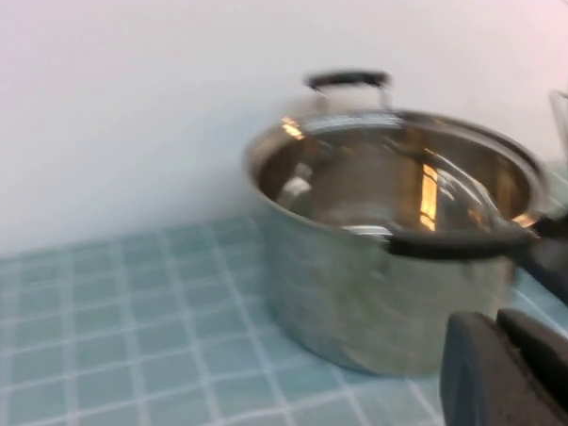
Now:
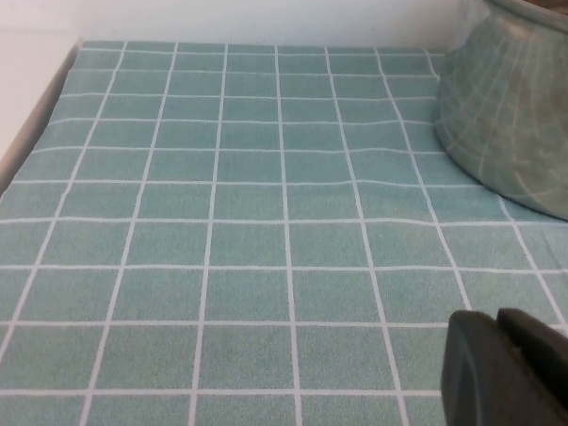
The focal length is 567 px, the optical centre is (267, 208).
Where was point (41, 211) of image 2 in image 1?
out of view
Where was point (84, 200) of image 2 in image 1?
out of view
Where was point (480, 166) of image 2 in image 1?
[311, 340]
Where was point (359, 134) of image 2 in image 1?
[204, 323]
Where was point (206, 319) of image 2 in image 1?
out of view
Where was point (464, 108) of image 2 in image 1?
[286, 295]
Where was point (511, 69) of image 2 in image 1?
[313, 268]
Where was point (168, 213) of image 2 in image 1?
out of view
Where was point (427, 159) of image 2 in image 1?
[266, 338]
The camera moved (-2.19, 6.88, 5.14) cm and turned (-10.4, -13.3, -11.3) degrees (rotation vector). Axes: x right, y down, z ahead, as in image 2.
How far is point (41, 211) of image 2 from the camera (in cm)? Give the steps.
Match in image 1: out of view, so can't triangulate
Depth by eye: about 37.4 cm
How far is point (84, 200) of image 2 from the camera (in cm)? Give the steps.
Match in image 1: out of view, so can't triangulate
Depth by eye: about 38.4 cm
